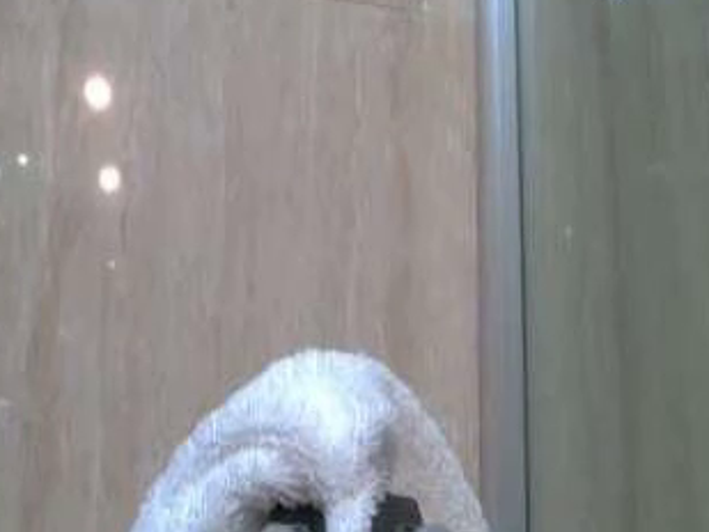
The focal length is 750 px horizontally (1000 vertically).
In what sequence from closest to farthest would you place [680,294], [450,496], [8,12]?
[450,496]
[680,294]
[8,12]

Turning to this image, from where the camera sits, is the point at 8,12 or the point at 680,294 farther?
the point at 8,12

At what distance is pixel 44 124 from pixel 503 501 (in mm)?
507

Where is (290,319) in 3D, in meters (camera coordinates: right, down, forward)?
(-0.062, 0.038, 0.704)

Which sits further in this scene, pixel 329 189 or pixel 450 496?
pixel 329 189

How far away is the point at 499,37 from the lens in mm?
793

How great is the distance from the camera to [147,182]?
0.681 meters

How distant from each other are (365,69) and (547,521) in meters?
0.375

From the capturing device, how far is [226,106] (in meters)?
0.715

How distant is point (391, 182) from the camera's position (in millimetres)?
757

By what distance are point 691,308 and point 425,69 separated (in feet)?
1.158

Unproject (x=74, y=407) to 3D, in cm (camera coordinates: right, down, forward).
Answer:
(-24.5, 9.2, 63.3)

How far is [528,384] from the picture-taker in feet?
2.428

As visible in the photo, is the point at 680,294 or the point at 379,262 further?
the point at 379,262

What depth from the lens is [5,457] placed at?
2.002ft

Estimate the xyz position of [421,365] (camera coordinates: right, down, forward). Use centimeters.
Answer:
(6.4, 7.3, 73.9)

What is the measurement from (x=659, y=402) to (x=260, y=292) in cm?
34.7

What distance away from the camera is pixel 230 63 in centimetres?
72.2

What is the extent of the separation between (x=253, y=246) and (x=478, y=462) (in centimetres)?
27.5

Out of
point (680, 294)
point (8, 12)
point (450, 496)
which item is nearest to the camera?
point (450, 496)

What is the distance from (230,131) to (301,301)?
0.141 m

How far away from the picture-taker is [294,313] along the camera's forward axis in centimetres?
70.5

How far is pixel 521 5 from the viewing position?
797 mm
